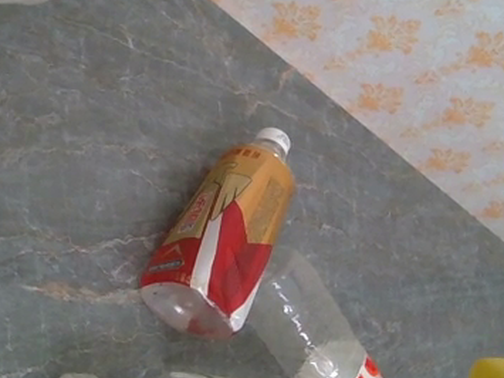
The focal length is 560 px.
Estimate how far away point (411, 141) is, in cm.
66.3
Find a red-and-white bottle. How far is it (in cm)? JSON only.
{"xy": [296, 317], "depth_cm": 41.6}
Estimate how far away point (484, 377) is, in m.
0.088
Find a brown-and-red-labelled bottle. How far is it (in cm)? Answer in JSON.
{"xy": [202, 277], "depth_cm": 35.4}
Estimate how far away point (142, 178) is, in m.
0.425
